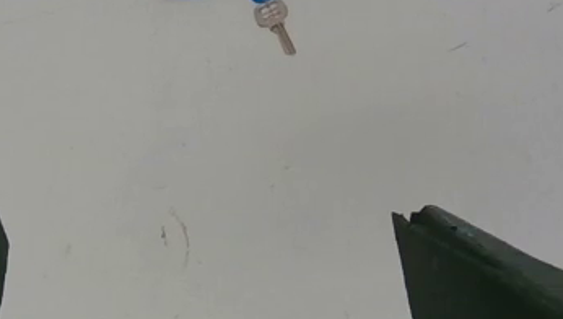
estimated 3D distance, the surface at <329, 13> to the surface at <305, 111> (inches): 3.2
3D dist the surface at <280, 153> to the surface at <248, 285> (inches): 3.8
measured depth of the surface at <331, 212> (inches): 19.0
